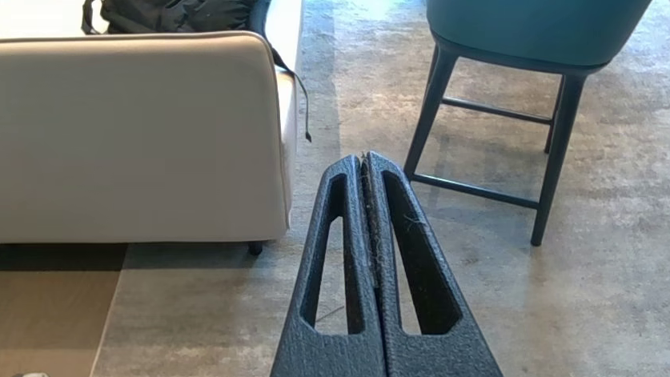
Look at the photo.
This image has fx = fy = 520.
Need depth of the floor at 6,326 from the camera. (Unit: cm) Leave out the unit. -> 118.4
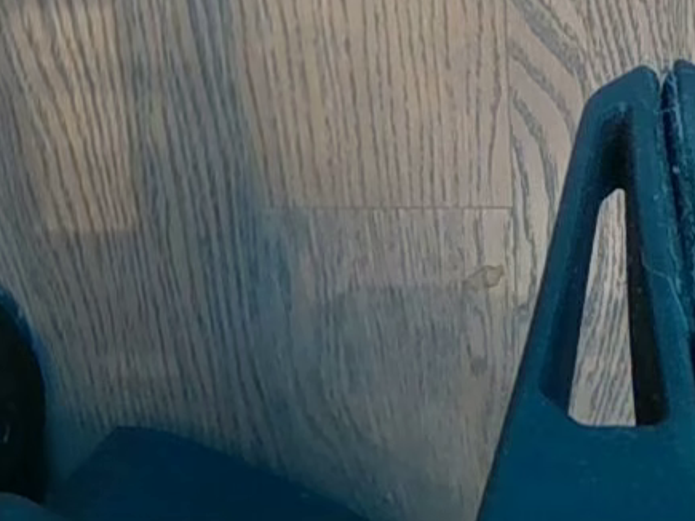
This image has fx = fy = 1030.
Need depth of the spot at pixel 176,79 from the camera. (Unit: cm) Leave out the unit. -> 50.1
